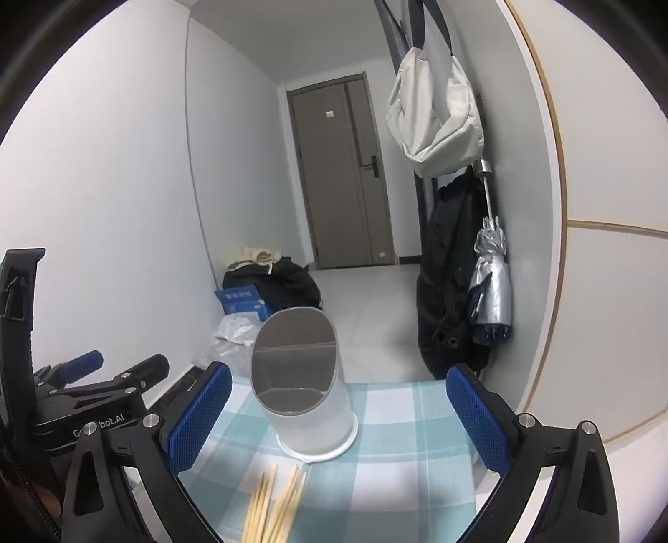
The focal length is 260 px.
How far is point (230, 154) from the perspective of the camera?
1.478 m

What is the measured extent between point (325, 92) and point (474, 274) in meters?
2.560

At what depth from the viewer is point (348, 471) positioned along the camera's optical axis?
260 millimetres

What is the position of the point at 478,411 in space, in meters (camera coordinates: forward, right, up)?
(0.075, 0.049, -0.044)

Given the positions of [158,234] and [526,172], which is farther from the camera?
[158,234]

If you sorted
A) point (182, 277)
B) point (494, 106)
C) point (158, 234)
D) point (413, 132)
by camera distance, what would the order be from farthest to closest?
1. point (182, 277)
2. point (158, 234)
3. point (413, 132)
4. point (494, 106)

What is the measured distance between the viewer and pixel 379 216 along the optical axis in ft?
7.960

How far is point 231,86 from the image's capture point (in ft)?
4.487

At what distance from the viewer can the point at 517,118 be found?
24.2cm

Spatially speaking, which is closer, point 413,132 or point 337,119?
point 413,132

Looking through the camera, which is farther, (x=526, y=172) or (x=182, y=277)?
(x=182, y=277)

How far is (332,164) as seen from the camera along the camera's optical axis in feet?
7.662

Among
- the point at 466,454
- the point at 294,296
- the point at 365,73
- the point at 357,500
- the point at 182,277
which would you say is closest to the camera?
the point at 357,500

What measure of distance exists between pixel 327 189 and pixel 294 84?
49.91 inches

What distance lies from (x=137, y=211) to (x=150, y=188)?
140mm

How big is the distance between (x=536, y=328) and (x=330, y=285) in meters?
1.968

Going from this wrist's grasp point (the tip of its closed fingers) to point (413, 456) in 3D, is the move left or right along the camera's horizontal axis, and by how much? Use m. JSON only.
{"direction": "right", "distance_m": 0.090}

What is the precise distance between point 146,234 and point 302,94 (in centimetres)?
217.5

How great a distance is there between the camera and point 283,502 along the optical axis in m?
0.218

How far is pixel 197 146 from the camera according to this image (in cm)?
116.8

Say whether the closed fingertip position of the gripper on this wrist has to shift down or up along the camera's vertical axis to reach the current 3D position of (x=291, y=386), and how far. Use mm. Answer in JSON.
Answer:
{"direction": "down", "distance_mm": 88}

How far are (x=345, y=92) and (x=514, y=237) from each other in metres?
2.471

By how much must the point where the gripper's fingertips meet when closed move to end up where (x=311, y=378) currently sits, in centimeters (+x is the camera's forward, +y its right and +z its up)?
(17.1, -3.8, -7.3)

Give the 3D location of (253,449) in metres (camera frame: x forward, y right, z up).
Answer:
(0.306, -0.128, -0.233)

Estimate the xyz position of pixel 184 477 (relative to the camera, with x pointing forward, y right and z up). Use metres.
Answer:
(0.240, -0.223, -0.268)

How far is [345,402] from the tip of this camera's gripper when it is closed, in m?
0.189

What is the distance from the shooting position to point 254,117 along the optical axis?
1.733 m
